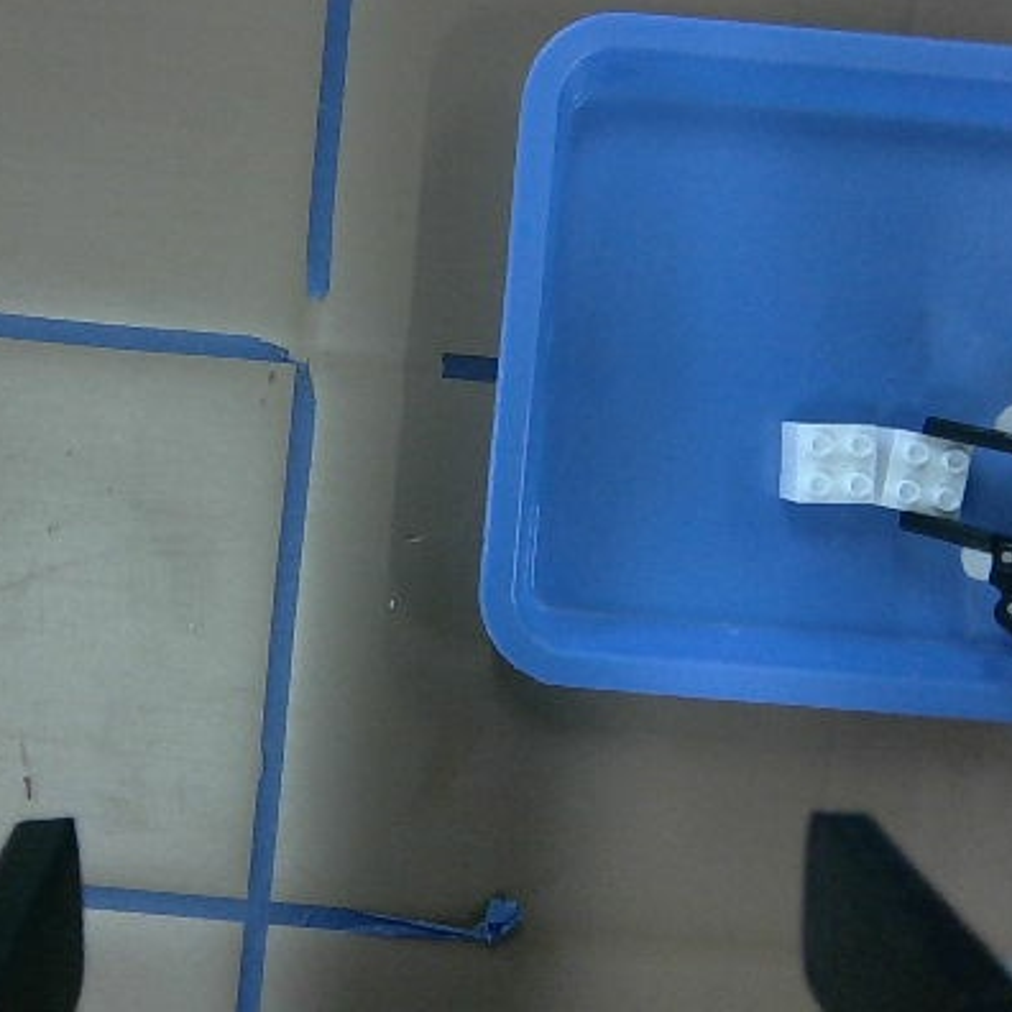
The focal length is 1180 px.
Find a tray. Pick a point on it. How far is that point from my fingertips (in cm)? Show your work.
Where the fingertips would meet: at (448, 827), depth ≈ 16.0 cm
Tray: at (778, 226), depth ≈ 49.4 cm
Forward = object depth - fingertip depth = 49.4 - 16.0 = 33.4 cm
Right of the fingertips ≈ 16.2 cm
Down from the fingertips ≈ -13.0 cm
Straight-line distance = sqrt(forward^2 + right^2 + down^2) = sqrt(33.4^2 + 16.2^2 + (-13.0)^2) = 39.3 cm
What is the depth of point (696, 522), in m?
0.499
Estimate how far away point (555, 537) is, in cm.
50.0
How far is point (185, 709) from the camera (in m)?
0.507
